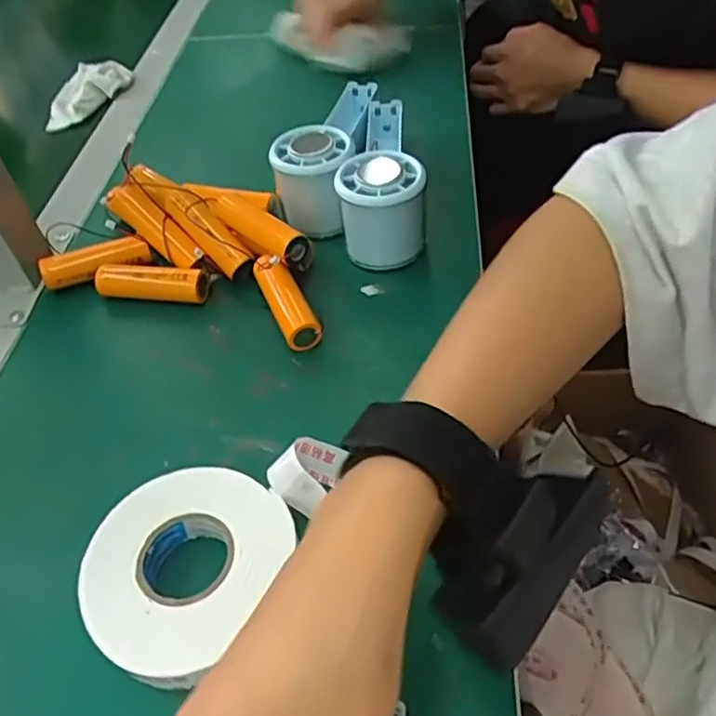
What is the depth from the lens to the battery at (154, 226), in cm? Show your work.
Edge pixels: (113, 188), (194, 267)
Actual size across the line of sight ≈ 7.6 cm
Apparent size = sqrt((194 - 113)^2 + (267 - 188)^2) = 113 px
Focal length ≈ 660 px
Depth = focal length * actual size / apparent size = 660 * 7.6 / 113 = 44.4 cm
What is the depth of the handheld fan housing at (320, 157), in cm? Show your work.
Edge pixels: (350, 81), (311, 239)
Actual size across the line of sight ≈ 12.1 cm
Apparent size = sqrt((350 - 311)^2 + (239 - 81)^2) = 163 px
Depth = focal length * actual size / apparent size = 660 * 12.1 / 163 = 49.0 cm
